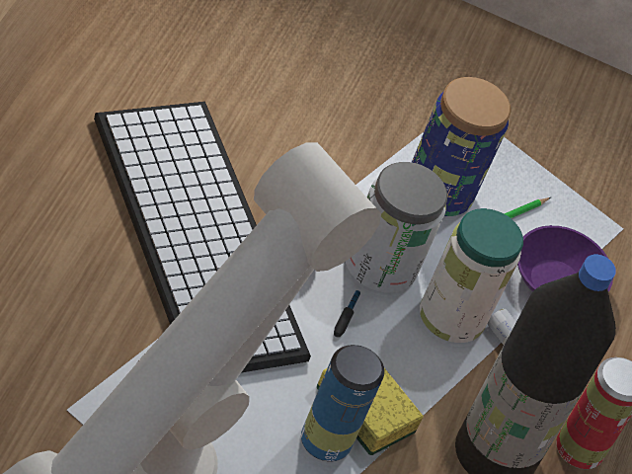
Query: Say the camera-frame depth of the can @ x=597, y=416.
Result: Somewhere near 1.90 meters.
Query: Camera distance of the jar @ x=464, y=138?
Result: 2.05 meters from the camera.
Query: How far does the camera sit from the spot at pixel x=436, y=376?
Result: It's roughly 2.01 meters from the lens.
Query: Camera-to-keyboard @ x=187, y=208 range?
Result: About 2.05 meters.
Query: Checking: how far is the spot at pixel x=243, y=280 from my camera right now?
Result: About 1.58 meters.
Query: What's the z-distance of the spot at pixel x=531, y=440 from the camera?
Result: 1.87 meters from the camera.
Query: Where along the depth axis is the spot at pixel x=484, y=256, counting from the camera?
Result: Looks like 1.93 meters.
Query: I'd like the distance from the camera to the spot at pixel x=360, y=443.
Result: Maybe 1.93 meters.
